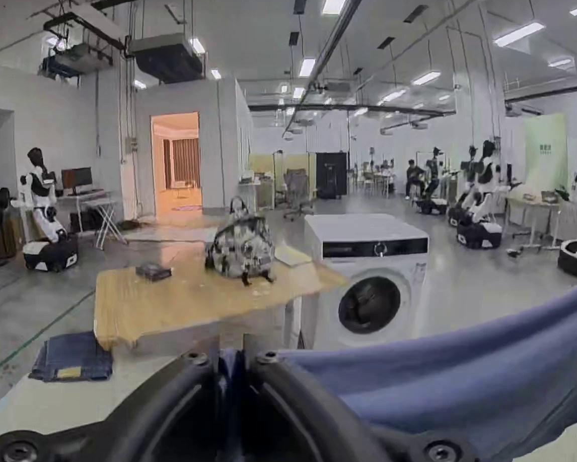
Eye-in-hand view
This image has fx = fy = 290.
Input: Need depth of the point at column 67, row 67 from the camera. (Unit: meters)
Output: Approx. 3.695 m.
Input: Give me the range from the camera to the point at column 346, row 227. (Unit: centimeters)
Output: Approx. 161.4 cm.
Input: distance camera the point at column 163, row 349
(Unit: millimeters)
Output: Approx. 897 mm.
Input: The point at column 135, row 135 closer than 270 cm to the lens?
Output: Nope.
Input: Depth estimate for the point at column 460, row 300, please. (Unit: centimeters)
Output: Approx. 248.0 cm.
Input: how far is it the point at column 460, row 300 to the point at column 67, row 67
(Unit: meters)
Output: Approx. 7.026 m.
